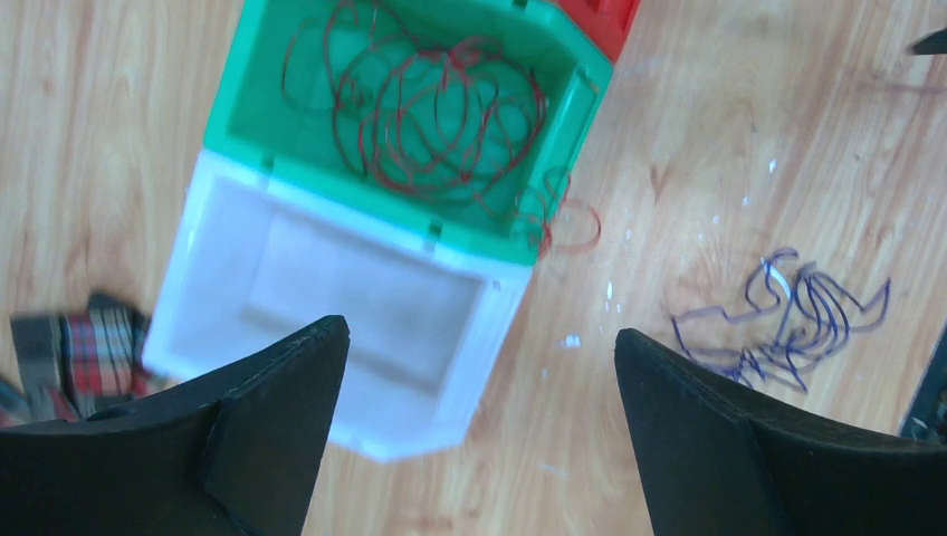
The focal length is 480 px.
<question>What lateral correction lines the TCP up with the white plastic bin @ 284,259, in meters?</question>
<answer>Roughly 0.134 m left for the white plastic bin @ 284,259.</answer>
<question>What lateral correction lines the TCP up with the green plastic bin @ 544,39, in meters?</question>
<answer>Roughly 0.028 m right for the green plastic bin @ 544,39.</answer>
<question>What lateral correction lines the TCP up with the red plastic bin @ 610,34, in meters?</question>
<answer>Roughly 0.064 m right for the red plastic bin @ 610,34.</answer>
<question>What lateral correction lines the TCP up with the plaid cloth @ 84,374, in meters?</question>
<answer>Roughly 0.275 m left for the plaid cloth @ 84,374.</answer>
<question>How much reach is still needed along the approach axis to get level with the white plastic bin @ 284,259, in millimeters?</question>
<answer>About 130 mm along the axis.</answer>
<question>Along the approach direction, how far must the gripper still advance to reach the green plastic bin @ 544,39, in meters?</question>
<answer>The green plastic bin @ 544,39 is 0.158 m ahead.</answer>
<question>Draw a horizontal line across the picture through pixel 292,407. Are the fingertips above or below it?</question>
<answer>The fingertips appear above pixel 292,407 in the picture.</answer>
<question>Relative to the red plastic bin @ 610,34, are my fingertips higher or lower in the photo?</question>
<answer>The fingertips are lower in the photo.</answer>
